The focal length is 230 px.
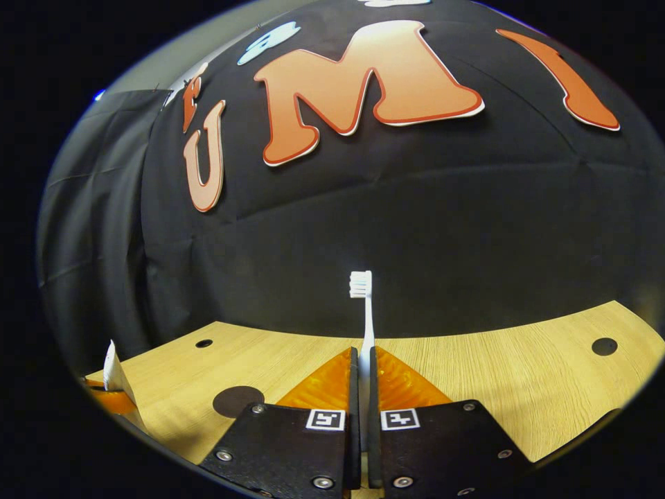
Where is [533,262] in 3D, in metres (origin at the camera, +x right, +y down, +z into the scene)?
(0.284, 0.019, 0.220)

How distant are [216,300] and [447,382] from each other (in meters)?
0.698

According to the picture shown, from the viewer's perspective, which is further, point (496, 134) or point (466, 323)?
point (466, 323)

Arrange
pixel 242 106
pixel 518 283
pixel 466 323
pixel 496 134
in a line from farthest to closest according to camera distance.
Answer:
pixel 242 106 > pixel 466 323 > pixel 518 283 > pixel 496 134

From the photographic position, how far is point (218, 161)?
0.456 m

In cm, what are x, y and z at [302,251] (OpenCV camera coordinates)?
(-5.5, 0.3, 40.4)

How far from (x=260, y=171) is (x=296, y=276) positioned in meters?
0.246

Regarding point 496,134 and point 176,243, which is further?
point 176,243

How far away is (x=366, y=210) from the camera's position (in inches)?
12.57

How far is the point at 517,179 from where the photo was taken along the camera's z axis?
198 millimetres

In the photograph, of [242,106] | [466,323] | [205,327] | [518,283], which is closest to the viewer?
[518,283]

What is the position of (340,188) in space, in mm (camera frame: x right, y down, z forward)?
(11, -105, 328)

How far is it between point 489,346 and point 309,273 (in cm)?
35.3

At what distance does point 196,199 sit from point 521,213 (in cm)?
75.7

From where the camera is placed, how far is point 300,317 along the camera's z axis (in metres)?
0.469

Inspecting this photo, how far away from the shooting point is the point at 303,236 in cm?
39.2

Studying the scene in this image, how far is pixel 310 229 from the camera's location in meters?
0.379

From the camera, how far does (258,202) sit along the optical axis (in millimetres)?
421

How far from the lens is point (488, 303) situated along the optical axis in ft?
0.898

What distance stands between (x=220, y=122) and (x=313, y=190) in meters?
0.373

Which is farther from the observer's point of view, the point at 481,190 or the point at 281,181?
the point at 281,181

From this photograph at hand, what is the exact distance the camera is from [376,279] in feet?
1.153

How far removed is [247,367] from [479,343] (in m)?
0.439
